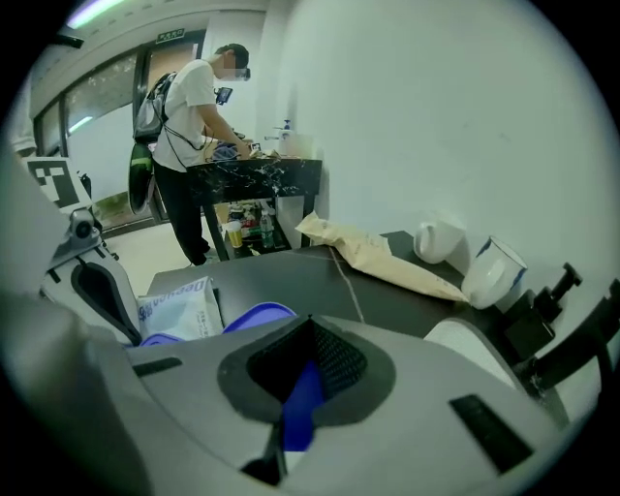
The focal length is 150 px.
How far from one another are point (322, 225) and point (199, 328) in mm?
200

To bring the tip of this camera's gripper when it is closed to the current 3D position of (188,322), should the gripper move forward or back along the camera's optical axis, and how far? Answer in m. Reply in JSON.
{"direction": "back", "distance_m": 0.020}

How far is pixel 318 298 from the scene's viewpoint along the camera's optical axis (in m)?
0.152

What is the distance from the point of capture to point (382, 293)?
6.41 inches

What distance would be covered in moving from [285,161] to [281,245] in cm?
48.8

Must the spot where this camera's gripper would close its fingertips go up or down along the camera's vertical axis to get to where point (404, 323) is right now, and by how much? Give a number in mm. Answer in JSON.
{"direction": "down", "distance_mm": 31}

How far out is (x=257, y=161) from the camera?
1.480 ft

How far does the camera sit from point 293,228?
0.984 m

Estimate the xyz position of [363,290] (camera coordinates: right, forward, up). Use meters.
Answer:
(0.065, 0.165, -0.053)

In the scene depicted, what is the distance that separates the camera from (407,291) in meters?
0.166

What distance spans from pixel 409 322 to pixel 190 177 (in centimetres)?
65.1

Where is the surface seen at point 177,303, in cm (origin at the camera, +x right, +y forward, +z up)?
(-11.3, 9.5, -5.0)

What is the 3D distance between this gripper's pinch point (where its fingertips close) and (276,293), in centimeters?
5.3

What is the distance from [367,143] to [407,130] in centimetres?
12.5

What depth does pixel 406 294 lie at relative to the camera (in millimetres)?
161

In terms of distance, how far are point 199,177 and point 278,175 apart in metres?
0.282

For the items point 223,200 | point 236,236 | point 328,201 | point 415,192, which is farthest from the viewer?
point 236,236

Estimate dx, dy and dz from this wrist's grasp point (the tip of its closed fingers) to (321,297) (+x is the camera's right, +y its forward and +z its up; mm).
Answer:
(20, 46, -4)

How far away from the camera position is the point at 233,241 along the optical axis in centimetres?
79.3

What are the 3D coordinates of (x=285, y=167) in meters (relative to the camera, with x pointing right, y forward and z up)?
(-0.089, 0.501, 0.292)

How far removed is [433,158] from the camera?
0.205m

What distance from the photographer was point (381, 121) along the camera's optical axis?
0.281m

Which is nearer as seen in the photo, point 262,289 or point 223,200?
point 262,289

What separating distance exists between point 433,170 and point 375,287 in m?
0.256

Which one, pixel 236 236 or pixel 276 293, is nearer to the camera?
pixel 276 293

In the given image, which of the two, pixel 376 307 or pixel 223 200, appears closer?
pixel 376 307

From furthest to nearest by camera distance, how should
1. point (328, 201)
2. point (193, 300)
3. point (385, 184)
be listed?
1. point (328, 201)
2. point (385, 184)
3. point (193, 300)
